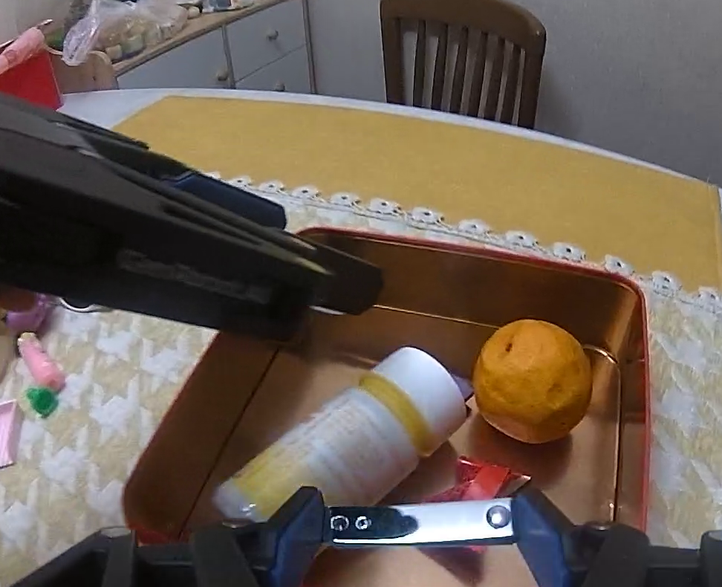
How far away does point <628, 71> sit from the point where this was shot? Depth: 1004 millimetres.
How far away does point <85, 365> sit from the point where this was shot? Depth: 328 millimetres.
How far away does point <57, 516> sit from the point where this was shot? Depth: 244 millimetres.
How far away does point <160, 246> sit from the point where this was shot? Depth: 97 millimetres.
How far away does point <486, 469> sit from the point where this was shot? Depth: 217 millimetres.
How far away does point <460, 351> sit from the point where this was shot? Depth: 294 millimetres.
